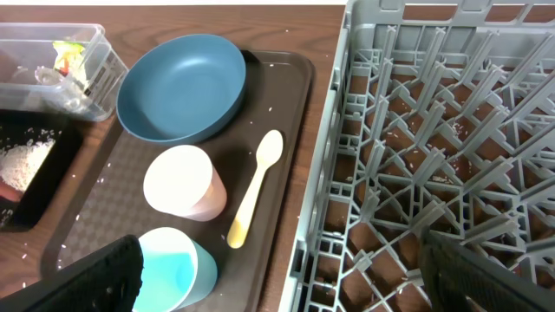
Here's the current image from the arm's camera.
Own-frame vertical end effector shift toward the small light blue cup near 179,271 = Down
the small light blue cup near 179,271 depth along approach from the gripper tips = 0.171 m
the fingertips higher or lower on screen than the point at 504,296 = Higher
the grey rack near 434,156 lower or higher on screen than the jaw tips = Higher
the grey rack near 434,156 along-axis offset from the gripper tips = 0.170 m
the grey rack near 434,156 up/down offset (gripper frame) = Down by 0.041 m
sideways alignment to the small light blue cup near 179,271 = Left by 0.113 m
